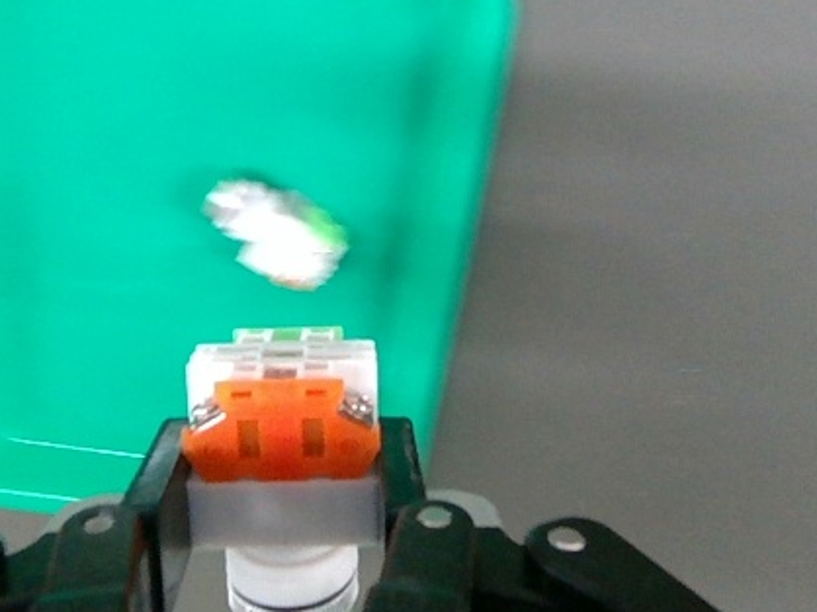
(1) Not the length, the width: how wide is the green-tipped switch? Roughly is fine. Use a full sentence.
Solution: The green-tipped switch measures 44 millimeters across.
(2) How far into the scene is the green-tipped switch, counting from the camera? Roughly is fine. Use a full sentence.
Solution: The distance from the camera to the green-tipped switch comes out to 350 millimeters.
